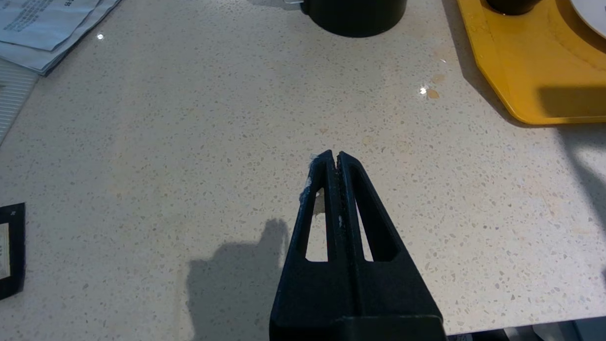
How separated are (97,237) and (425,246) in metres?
0.312

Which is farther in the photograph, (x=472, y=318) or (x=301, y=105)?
(x=301, y=105)

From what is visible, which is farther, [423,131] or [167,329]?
[423,131]

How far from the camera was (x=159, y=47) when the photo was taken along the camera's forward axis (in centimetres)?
40.1

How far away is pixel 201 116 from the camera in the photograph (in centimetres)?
35.8

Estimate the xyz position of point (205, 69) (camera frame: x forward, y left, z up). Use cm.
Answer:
(38.6, 11.7, 12.2)

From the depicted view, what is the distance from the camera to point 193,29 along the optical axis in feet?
1.357

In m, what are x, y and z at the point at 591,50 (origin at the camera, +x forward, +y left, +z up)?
(0.385, -0.354, 0.147)

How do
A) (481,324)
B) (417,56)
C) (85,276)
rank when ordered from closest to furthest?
(481,324) → (85,276) → (417,56)

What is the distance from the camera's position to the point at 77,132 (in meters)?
0.352

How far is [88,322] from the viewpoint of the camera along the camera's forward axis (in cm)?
27.3

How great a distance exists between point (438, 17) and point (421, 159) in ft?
0.706

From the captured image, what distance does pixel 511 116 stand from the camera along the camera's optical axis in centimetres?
35.2

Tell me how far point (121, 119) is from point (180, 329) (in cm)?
23.6

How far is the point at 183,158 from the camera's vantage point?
33.7 centimetres

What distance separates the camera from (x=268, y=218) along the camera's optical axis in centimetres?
30.8

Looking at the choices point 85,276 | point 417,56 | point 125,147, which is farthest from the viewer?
point 417,56

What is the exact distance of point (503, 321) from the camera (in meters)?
0.268

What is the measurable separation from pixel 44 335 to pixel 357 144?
1.101 ft

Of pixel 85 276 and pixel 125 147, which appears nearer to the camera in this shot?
pixel 85 276

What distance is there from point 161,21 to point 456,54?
379mm

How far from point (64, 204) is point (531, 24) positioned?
583mm

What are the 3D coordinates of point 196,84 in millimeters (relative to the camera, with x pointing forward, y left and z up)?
(377, 126, 102)
